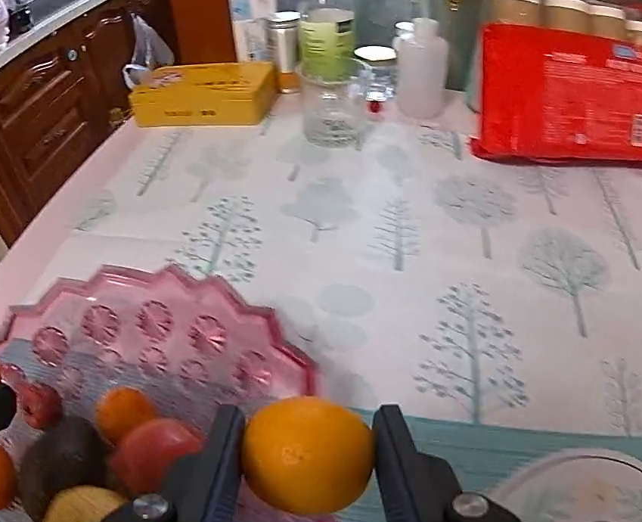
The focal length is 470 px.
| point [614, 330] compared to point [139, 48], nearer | Point [614, 330]. |
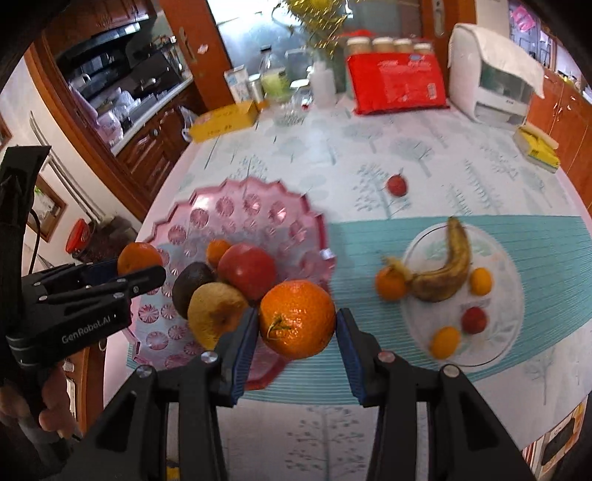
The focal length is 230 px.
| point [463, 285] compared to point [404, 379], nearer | Point [404, 379]. |
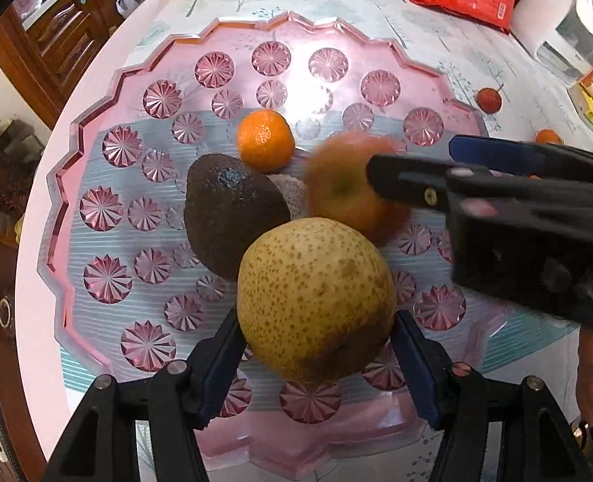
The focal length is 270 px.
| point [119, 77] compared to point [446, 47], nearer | Point [119, 77]. |
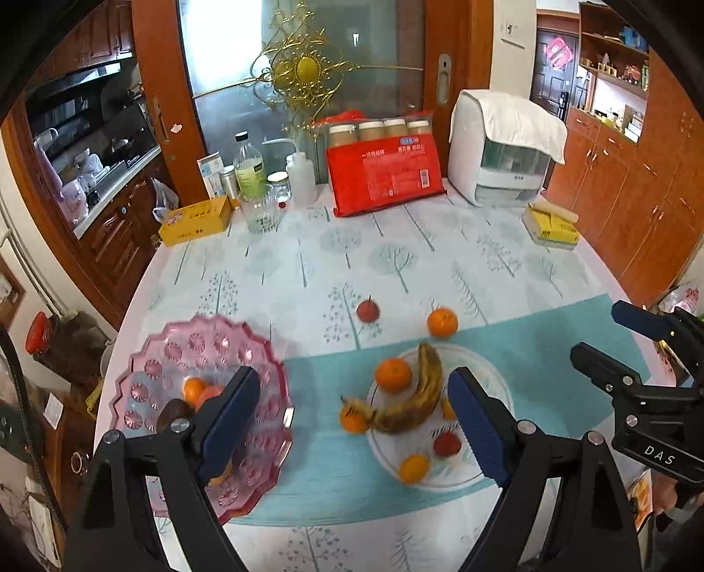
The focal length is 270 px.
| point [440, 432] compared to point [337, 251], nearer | Point [440, 432]. |
